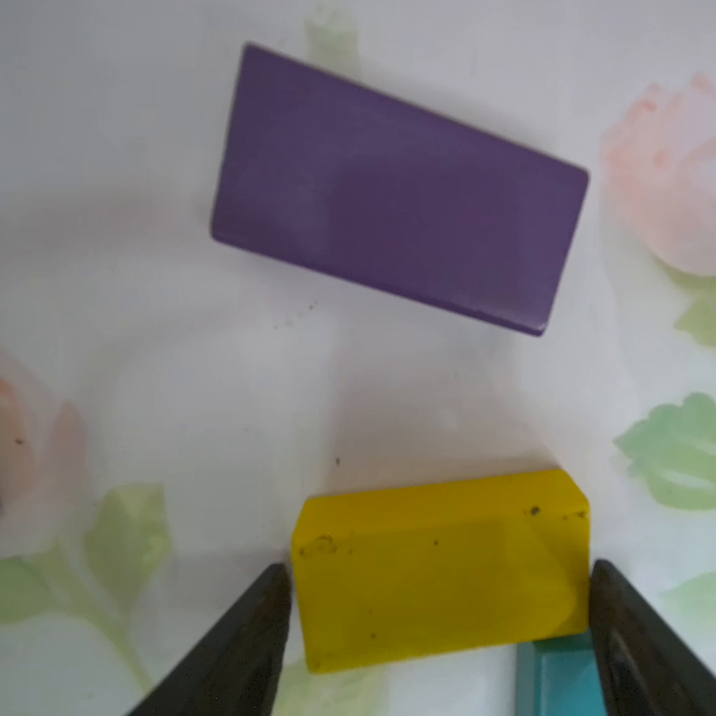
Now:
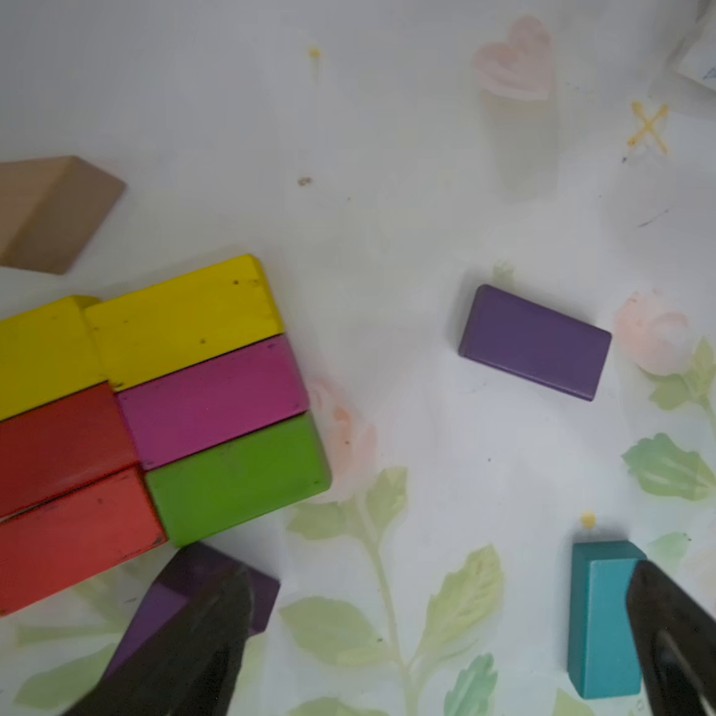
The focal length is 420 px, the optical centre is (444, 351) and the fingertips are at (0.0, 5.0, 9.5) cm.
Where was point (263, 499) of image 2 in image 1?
out of view
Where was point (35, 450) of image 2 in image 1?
out of view
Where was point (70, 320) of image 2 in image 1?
out of view
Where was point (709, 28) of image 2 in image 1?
out of view
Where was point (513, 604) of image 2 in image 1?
[410, 707]
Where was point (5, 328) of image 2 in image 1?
out of view
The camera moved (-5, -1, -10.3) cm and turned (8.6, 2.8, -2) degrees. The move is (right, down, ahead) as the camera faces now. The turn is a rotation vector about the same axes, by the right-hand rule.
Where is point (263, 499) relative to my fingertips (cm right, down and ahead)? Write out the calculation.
Match in image 1: out of view, so can't triangulate
Depth by eye ≈ 16.3 cm
Right of the camera ≈ -7.0 cm
Down from the camera ≈ 5.4 cm
From the fingertips = (right, down, depth) - fingertips = (-7.0, 5.4, 16.3) - (0.0, 5.0, 9.5) = (-7.0, 0.4, 6.8) cm
Between the fingers? no
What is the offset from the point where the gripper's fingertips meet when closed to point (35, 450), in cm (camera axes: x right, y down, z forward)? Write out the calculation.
Match in image 1: out of view, so can't triangulate
Depth by eye ≈ 14.9 cm
Right of the camera ≈ -14.6 cm
Down from the camera ≈ 3.3 cm
From the fingertips = (right, down, depth) - fingertips = (-14.6, 3.3, 14.9) - (0.0, 5.0, 9.5) = (-14.6, -1.7, 5.4) cm
Between the fingers? no
